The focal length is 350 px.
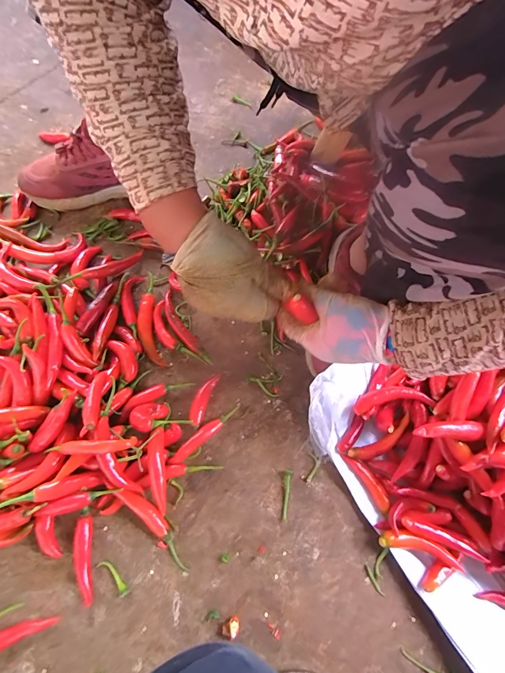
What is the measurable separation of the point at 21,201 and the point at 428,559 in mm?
768

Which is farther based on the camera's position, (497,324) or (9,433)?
(9,433)

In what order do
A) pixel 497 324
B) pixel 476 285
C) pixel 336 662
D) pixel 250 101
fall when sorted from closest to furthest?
pixel 476 285 < pixel 497 324 < pixel 336 662 < pixel 250 101

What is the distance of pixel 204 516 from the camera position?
1.366ft

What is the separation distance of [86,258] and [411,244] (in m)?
0.477

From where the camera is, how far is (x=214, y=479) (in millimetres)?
432

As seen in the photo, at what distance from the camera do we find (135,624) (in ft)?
1.228

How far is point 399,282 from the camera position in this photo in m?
0.326

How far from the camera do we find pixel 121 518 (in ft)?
1.358

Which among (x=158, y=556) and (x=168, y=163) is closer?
(x=168, y=163)

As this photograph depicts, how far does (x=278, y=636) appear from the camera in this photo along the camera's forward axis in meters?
0.374

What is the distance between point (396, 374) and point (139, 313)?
14.36 inches

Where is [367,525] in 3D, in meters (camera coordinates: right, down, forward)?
(0.138, 0.227, 0.418)

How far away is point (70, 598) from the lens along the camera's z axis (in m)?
0.381

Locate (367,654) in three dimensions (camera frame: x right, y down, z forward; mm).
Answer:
(122, 338, 371)

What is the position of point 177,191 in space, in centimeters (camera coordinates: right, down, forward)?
(-6.1, -11.8, 28.6)

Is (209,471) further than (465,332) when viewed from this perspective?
Yes

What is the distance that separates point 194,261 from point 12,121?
63.8cm

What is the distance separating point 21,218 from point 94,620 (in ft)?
1.821

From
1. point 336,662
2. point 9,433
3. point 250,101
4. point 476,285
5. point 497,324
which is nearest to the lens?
point 476,285

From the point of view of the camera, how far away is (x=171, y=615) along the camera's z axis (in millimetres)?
379

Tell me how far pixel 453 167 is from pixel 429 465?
0.354 meters

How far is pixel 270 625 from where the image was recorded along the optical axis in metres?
0.378
